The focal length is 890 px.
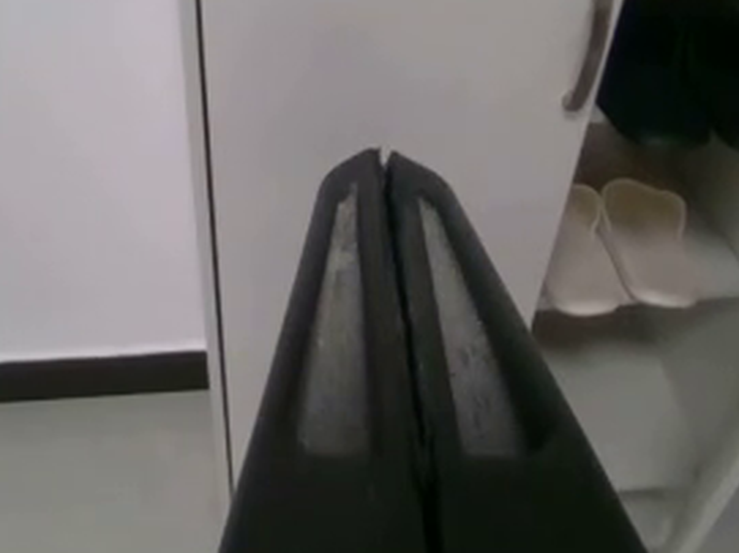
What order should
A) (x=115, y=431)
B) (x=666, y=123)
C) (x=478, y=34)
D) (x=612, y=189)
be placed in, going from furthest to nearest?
1. (x=115, y=431)
2. (x=612, y=189)
3. (x=666, y=123)
4. (x=478, y=34)

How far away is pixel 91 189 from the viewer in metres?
0.894

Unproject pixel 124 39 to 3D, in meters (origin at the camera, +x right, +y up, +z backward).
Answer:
(-0.221, 0.212, -0.776)

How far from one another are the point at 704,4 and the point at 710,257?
25.6 centimetres

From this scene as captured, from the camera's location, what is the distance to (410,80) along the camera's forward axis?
1.726 feet

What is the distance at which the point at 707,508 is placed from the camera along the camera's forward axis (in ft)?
3.173

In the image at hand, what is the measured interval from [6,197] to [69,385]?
0.986 ft

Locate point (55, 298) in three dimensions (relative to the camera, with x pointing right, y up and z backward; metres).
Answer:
(-0.358, -0.025, -0.998)

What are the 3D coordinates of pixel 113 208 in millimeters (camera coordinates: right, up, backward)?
(-269, 71, -917)

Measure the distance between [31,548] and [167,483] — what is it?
16.4 centimetres

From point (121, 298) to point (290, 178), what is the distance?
0.518 meters

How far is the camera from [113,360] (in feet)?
3.528

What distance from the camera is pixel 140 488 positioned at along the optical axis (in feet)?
3.431

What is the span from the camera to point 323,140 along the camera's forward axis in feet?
1.786

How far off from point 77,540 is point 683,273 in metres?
0.700

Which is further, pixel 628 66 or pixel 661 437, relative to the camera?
pixel 661 437

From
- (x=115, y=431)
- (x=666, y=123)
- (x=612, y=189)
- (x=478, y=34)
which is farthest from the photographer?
(x=115, y=431)

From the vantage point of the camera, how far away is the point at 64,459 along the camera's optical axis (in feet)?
3.472

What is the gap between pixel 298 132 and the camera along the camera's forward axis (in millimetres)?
537

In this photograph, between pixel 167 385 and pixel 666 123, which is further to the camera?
pixel 167 385

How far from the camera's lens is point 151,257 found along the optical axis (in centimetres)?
97.5

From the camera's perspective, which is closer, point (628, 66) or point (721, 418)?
point (628, 66)

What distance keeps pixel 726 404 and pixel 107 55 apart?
0.678 metres
